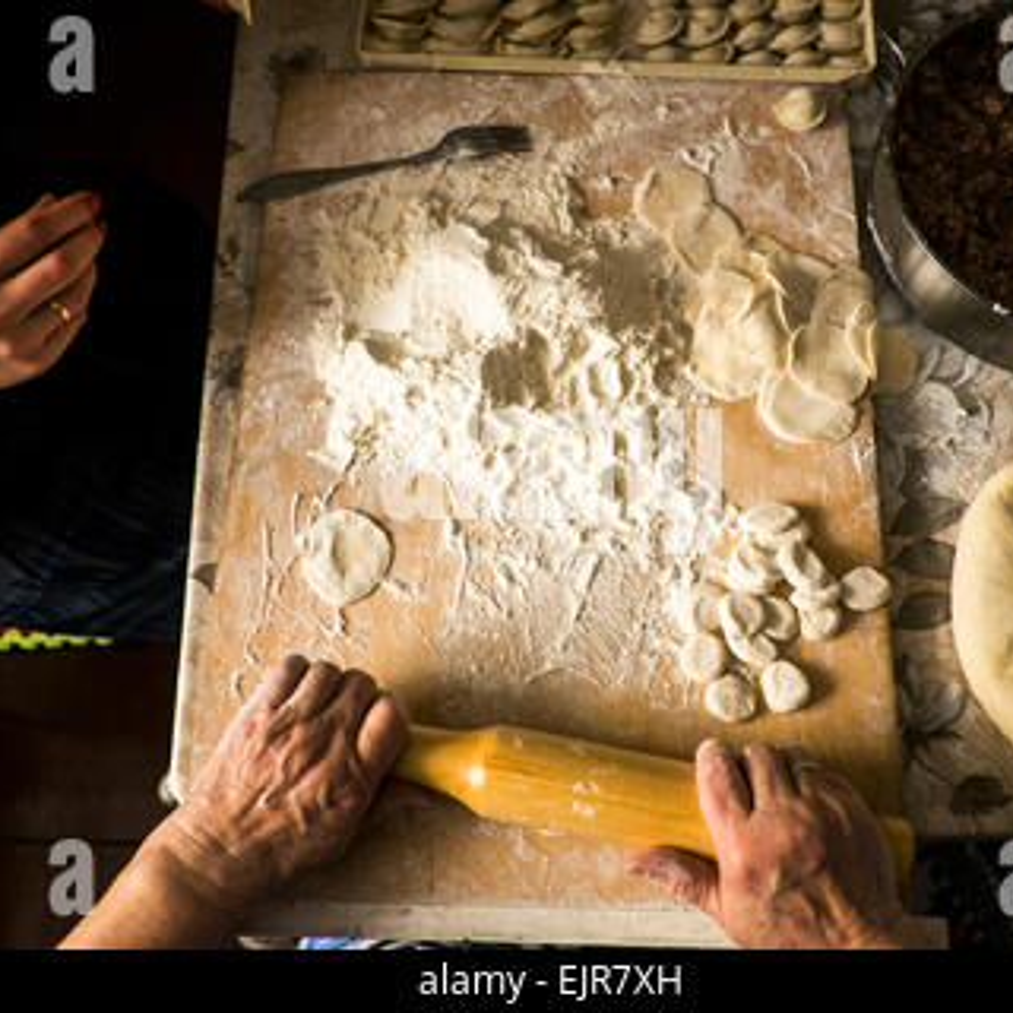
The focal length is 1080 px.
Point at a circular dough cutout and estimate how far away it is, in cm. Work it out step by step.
Pixel: (802, 413)
Opposite edges: (761, 394), (849, 432)
Size in pixels = √((849 − 761)² + (432 − 394)²) = 96 px
Physical size ≈ 6.7 cm
Distance from the camera = focal length × physical size / size in pixels = 1080 × 6.7 / 96 = 75.4 cm
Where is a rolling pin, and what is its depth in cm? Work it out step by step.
Pixel: (577, 789)
Opposite edges: (406, 751), (906, 853)
Size in pixels = √((906 − 406)² + (853 − 751)²) = 510 px
Physical size ≈ 30.9 cm
Distance from the camera = focal length × physical size / size in pixels = 1080 × 30.9 / 510 = 65.4 cm
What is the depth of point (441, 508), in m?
0.742
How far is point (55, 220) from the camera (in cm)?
67.5
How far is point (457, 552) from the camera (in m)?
0.735
